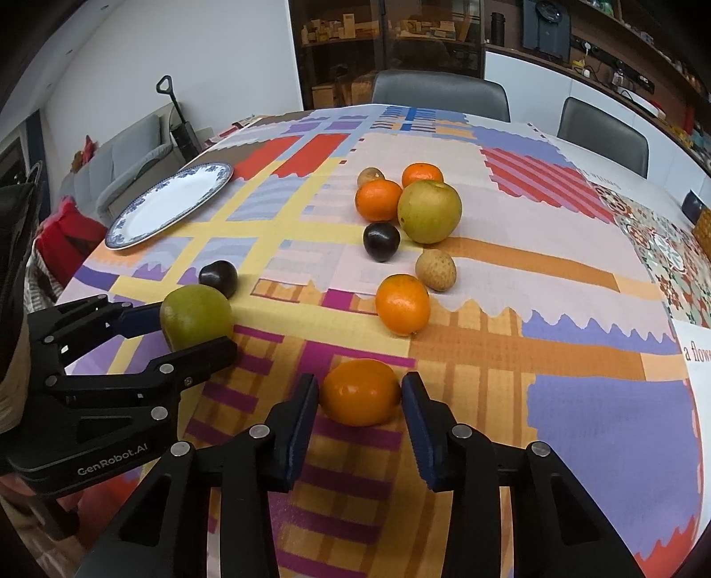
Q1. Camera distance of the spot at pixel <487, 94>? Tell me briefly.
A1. 49.2 cm.

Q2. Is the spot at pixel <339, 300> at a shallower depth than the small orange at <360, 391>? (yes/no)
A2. No

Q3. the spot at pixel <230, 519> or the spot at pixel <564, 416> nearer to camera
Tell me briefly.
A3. The spot at pixel <230, 519>, it seems.

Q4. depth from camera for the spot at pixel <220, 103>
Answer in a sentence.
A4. Its depth is about 130.0 cm.

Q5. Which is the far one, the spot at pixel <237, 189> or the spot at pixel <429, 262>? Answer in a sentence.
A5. The spot at pixel <237, 189> is further away.

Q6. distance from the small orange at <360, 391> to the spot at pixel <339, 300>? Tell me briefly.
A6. About 7.8 cm.

